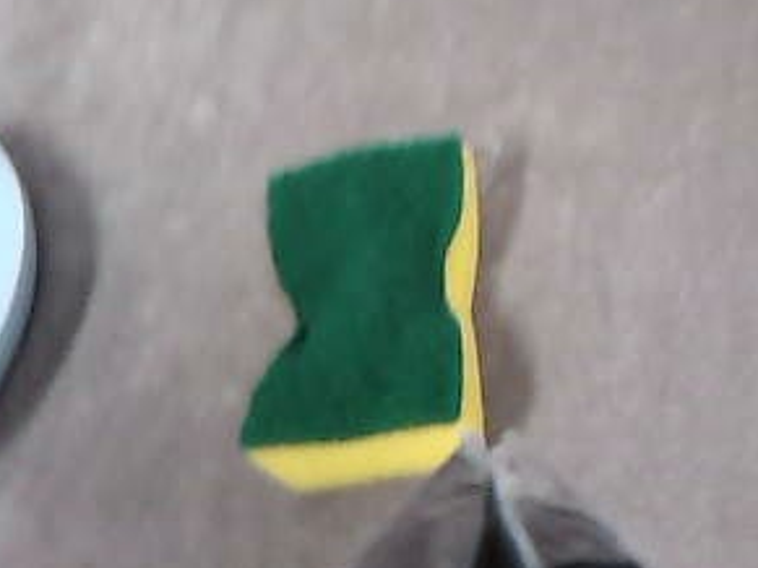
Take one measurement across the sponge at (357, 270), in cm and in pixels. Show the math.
True span: about 10.2 cm
Endpoints: (356, 148), (361, 479)
Span in pixels = sqrt((361 - 356)^2 + (479 - 148)^2) = 331 px
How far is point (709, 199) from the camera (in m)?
0.354
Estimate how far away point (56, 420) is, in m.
0.397
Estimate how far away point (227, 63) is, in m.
0.465
